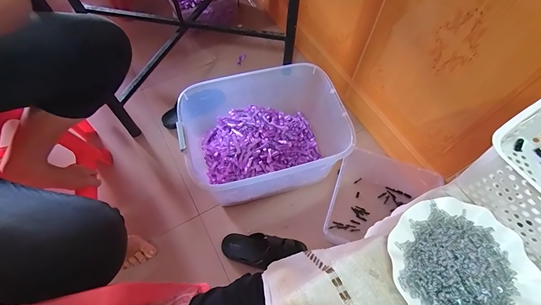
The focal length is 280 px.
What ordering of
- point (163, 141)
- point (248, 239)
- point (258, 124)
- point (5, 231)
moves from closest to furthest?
point (5, 231)
point (248, 239)
point (258, 124)
point (163, 141)

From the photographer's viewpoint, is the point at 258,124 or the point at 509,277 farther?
the point at 258,124

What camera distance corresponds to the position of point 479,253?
34.4cm

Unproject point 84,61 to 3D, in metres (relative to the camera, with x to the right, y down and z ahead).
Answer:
(-0.369, -0.179, 0.550)

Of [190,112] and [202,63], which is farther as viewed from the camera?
[202,63]

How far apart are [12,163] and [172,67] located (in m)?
0.70

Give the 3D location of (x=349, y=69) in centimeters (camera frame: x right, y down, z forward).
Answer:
(27.9, -29.6, 98.8)

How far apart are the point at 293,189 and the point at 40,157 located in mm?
698

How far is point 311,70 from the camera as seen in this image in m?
0.88

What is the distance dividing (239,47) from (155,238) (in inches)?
34.21

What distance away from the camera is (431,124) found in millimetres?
793

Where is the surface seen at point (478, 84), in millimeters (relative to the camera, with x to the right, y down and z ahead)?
(532, -174, 709)

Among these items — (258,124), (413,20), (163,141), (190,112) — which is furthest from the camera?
(163,141)

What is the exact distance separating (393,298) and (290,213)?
1.831 ft

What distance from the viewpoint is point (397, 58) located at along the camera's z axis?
806mm

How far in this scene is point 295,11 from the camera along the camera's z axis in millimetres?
930

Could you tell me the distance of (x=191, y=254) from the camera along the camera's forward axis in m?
0.85

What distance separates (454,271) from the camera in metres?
0.34

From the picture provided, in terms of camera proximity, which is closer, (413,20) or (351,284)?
(351,284)

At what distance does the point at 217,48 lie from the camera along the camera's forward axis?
124.8 cm

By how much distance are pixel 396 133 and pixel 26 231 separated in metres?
0.93

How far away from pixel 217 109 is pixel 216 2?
479mm

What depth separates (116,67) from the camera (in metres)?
0.61
